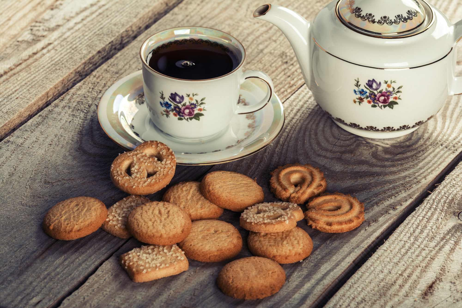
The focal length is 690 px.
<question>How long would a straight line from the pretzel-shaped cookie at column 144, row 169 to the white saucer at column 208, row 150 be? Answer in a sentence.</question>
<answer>As the crow flies, the pretzel-shaped cookie at column 144, row 169 to the white saucer at column 208, row 150 is 6.5 cm.</answer>
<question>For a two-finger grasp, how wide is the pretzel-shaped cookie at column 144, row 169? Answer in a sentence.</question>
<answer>To fit around the pretzel-shaped cookie at column 144, row 169, the fingers should spread 5.0 cm.</answer>
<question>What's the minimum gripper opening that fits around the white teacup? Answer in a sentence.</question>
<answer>A grasp on the white teacup requires a jaw opening of about 9.1 cm.</answer>
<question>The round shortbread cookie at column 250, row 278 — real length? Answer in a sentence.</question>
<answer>Measured along its longest side, the round shortbread cookie at column 250, row 278 is about 4.6 cm.</answer>
